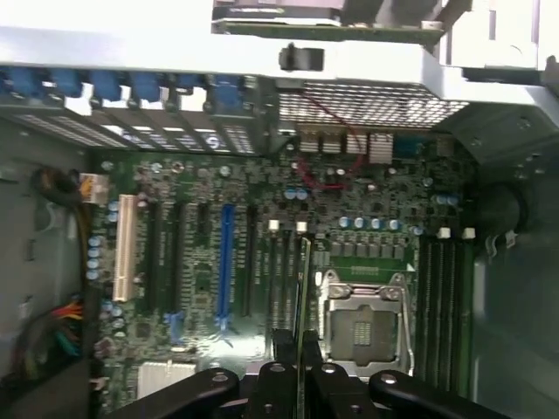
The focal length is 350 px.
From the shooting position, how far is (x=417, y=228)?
0.285m

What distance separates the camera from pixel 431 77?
147 millimetres

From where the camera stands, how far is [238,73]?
0.143 metres

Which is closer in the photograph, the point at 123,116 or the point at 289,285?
the point at 123,116

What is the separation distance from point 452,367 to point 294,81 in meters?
0.267

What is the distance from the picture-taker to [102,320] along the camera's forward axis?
283 millimetres

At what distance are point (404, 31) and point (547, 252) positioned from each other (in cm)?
16.9

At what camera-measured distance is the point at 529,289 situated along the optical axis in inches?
8.92

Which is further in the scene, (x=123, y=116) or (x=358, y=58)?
(x=123, y=116)

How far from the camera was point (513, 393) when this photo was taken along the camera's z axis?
0.236 meters

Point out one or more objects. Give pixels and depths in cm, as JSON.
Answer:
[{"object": "processor socket", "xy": [366, 327], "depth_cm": 28.5}]

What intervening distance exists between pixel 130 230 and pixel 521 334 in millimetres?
298

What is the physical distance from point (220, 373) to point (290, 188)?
0.685ft

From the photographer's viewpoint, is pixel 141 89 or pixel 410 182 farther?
pixel 410 182

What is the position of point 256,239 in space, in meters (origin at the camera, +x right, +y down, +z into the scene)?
(-0.019, 0.022, 0.285)

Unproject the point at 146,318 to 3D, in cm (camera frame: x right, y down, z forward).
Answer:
(-11.2, 8.8, 28.9)

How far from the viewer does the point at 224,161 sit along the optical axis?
0.961 ft

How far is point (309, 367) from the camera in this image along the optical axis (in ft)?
0.351
